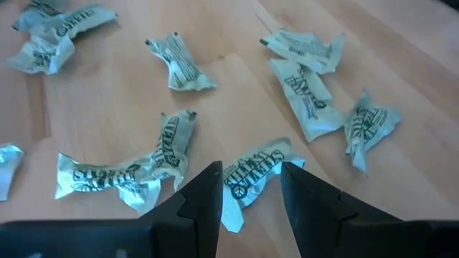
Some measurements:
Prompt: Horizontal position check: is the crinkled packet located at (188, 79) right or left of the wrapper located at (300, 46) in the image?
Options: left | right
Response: left

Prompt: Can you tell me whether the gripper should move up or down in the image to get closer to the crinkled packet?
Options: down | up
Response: up

